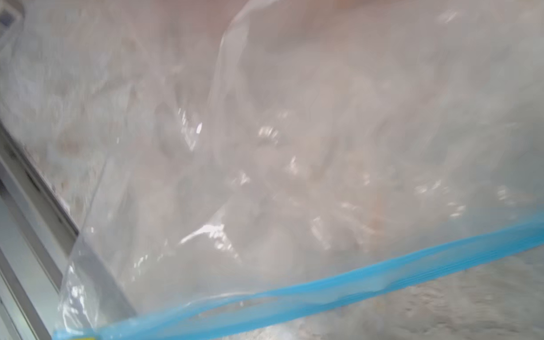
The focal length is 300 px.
Compute the norm of the vector from the spot at pixel (x=411, y=172) to the spot at pixel (x=347, y=137). Use mm. Leave out the unit.
42

Measure how far the spot at pixel (x=301, y=138) and the spot at pixel (x=118, y=89) are from each other. Use mm. Leave out the unit.
164

please estimate depth for the spot at pixel (x=347, y=137)
Use mm. Leave out the unit.
178

